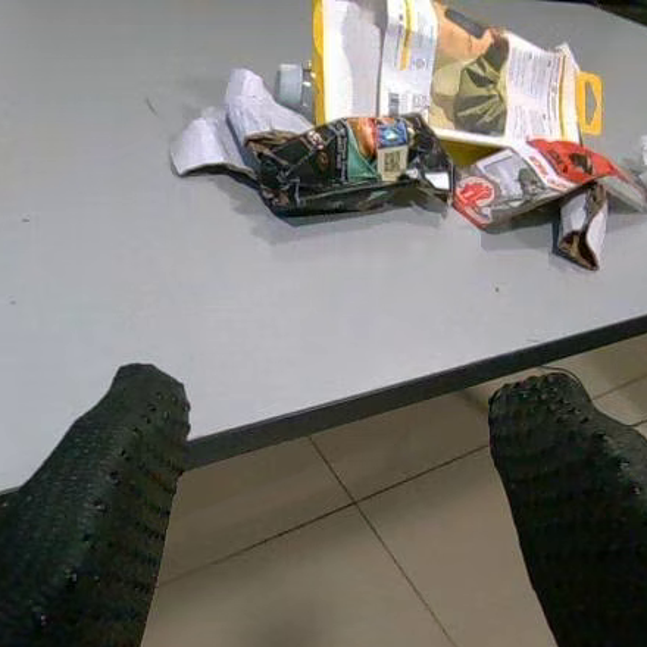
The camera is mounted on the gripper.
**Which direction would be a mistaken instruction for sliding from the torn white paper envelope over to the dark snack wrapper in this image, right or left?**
Left.

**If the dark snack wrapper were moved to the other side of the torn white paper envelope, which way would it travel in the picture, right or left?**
Left.

